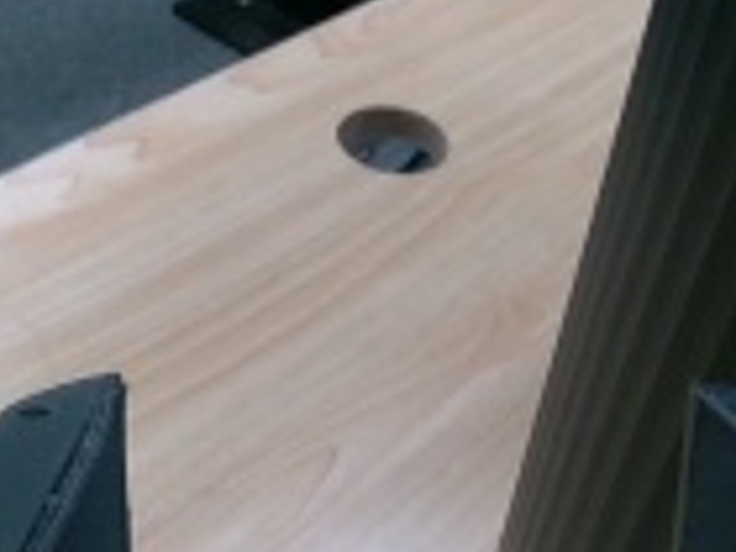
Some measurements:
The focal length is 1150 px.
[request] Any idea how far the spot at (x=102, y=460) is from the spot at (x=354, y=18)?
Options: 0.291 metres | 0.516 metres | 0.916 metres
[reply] 0.516 metres
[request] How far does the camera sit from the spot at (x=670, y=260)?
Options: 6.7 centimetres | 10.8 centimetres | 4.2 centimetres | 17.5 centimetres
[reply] 17.5 centimetres
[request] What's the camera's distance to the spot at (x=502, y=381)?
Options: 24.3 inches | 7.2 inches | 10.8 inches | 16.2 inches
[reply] 16.2 inches
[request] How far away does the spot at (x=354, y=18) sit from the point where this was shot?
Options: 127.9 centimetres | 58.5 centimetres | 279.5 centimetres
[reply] 58.5 centimetres
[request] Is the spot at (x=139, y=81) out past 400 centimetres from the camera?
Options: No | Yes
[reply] No
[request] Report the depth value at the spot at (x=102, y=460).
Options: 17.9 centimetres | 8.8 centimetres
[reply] 8.8 centimetres
